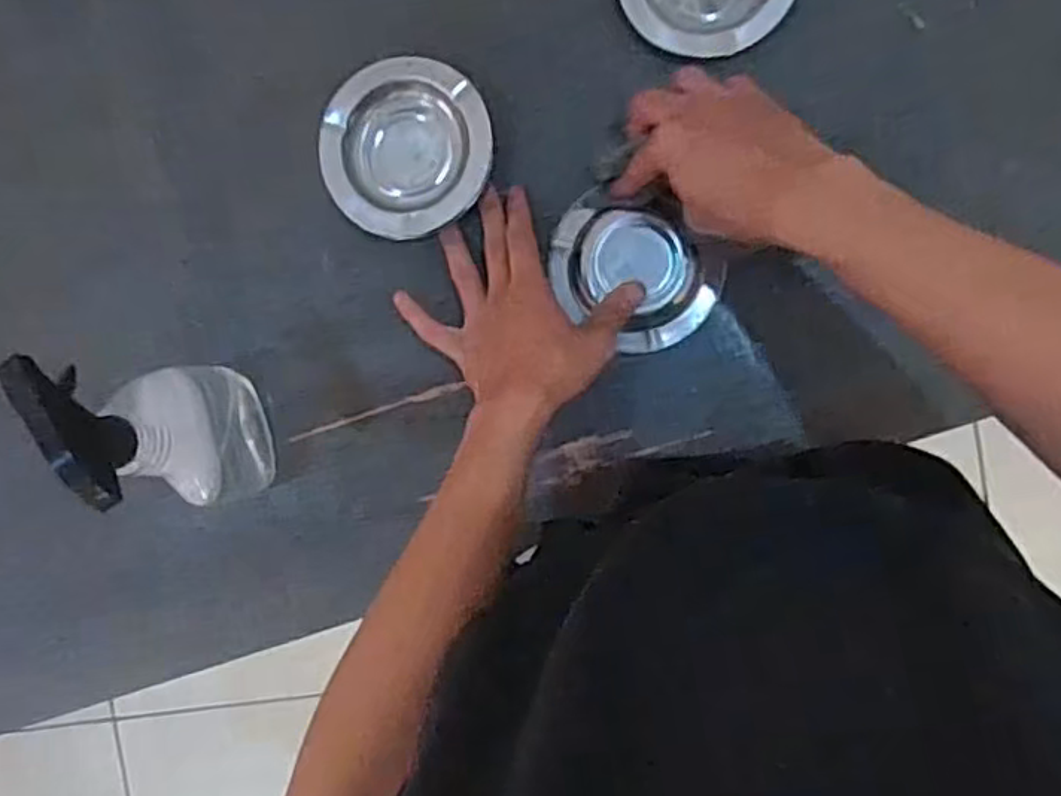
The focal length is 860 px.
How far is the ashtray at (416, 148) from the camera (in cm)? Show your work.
Endpoints: (406, 55), (406, 241)
Real span ≈ 12.9 cm
Span in pixels = 241 - 55 = 186 px
Distance = focal length · real span / span in pixels = 860 · 12.9 / 186 = 59.6 cm
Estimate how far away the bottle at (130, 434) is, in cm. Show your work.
Endpoints: (18, 418), (272, 432)
Real span ≈ 15.8 cm
Span in pixels = √((272 - 18)² + (432 - 418)²) = 254 px
Distance = focal length · real span / span in pixels = 860 · 15.8 / 254 = 53.5 cm
